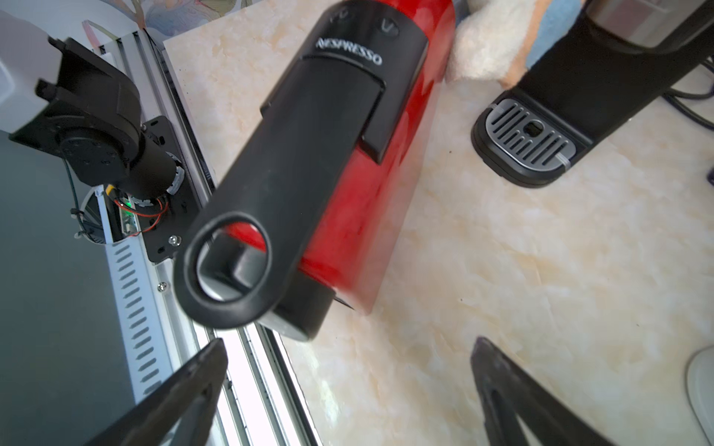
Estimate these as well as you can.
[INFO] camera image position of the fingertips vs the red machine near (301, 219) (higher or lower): Lower
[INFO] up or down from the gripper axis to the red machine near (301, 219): Up
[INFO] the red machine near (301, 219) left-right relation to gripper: Left
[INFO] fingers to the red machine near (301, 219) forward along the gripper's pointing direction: 1.6 cm
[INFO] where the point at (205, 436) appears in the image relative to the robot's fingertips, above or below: Below
